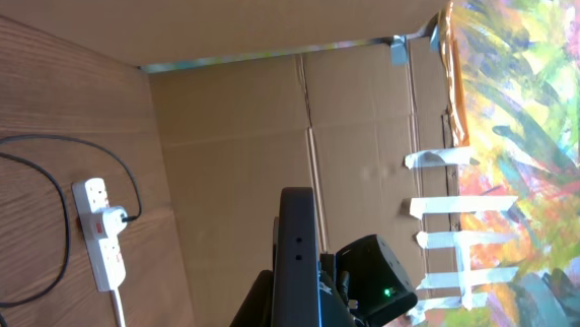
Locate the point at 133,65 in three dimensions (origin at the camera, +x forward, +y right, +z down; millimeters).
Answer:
(861, -402, -251)

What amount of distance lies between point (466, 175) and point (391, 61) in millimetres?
403

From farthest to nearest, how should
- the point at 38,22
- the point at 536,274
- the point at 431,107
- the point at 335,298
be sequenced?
the point at 536,274, the point at 431,107, the point at 38,22, the point at 335,298

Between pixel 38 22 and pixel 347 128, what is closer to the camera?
pixel 38 22

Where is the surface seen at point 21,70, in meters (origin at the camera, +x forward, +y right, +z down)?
(0.508, -0.405, -0.140)

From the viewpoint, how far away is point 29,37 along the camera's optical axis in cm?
53.5

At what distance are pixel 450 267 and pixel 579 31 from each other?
77.5 centimetres

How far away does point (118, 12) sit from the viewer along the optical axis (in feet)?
1.760

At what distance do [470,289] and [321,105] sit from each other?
74.6 cm

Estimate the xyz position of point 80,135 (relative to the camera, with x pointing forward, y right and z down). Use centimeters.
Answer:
(62.0, -38.8, -5.2)

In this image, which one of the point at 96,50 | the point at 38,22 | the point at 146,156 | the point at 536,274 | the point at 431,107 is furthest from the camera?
the point at 536,274

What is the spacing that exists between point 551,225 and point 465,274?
299 millimetres

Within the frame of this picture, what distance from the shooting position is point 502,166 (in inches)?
37.67

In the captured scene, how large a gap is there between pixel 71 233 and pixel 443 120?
3.040 feet

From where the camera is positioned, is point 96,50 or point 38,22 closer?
point 38,22

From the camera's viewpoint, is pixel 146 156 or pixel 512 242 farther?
pixel 512 242

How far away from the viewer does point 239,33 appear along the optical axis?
2.318 ft

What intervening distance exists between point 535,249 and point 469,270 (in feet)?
0.706

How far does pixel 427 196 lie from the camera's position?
0.966 meters

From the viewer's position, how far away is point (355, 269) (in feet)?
0.914

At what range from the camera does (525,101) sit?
0.933 meters

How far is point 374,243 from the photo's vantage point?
0.283 meters

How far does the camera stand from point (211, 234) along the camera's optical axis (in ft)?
3.272
